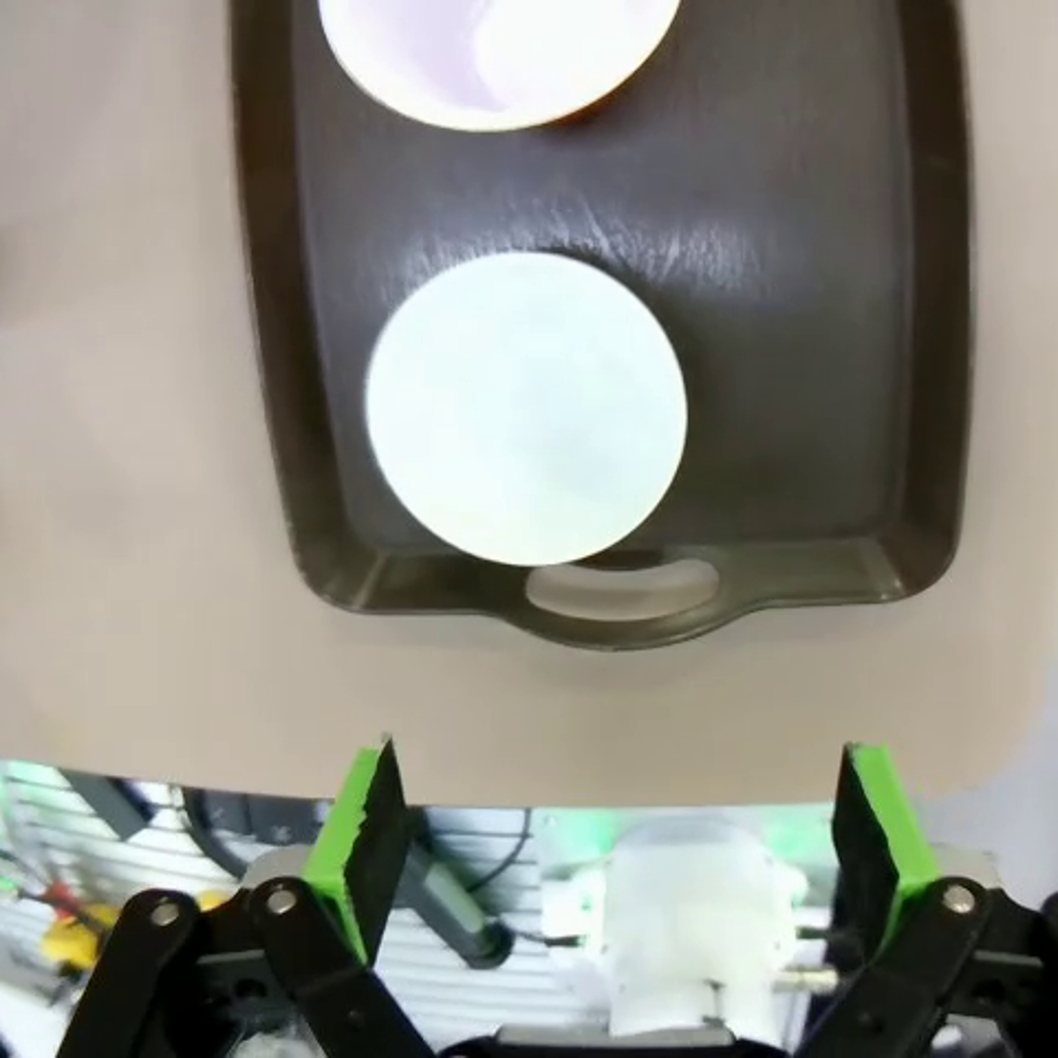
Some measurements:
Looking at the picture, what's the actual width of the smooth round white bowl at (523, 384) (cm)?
11.4 cm
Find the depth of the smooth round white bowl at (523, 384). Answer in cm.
27.0 cm
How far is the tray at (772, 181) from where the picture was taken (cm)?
28.9 cm
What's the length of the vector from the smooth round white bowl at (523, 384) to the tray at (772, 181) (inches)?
5.1 in
